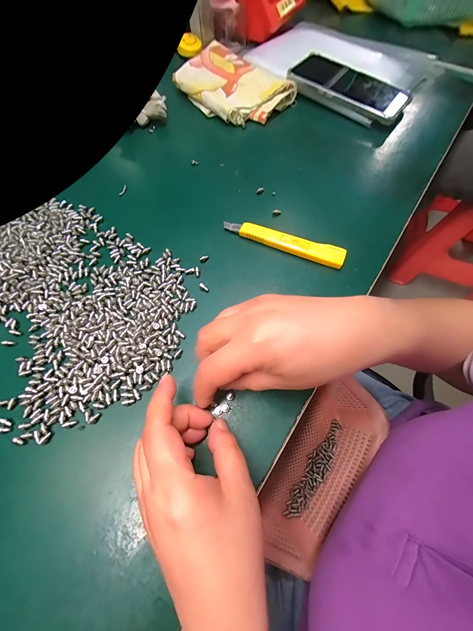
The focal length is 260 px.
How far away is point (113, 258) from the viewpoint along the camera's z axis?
0.277 m

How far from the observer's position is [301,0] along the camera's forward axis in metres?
0.461

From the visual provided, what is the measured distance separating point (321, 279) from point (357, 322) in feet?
0.332

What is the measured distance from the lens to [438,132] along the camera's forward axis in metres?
0.351

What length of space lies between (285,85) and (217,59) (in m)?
0.119

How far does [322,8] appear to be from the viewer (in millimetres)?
553

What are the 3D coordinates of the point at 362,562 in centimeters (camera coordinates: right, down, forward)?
(8.8, 17.3, 17.9)

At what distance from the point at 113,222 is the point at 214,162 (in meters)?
0.154

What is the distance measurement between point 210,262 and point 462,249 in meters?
1.516

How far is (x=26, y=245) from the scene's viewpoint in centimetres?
27.9

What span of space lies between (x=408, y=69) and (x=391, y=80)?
0.077ft

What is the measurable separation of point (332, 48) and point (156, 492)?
2.044 feet

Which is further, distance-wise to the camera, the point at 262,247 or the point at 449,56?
the point at 449,56

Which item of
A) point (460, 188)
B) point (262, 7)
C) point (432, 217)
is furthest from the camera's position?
point (432, 217)

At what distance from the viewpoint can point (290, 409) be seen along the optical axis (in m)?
0.213

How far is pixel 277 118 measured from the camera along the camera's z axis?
383 millimetres

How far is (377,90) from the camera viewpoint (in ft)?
1.233

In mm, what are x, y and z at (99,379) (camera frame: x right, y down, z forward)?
(-119, 55, 221)

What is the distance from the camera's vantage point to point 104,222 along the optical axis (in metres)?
0.299

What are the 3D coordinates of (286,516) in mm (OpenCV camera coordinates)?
(68, 276, 350)

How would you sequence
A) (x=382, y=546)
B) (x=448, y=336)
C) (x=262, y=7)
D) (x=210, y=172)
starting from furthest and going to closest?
1. (x=262, y=7)
2. (x=210, y=172)
3. (x=448, y=336)
4. (x=382, y=546)

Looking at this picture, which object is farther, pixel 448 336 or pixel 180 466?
pixel 448 336

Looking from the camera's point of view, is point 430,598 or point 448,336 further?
point 448,336
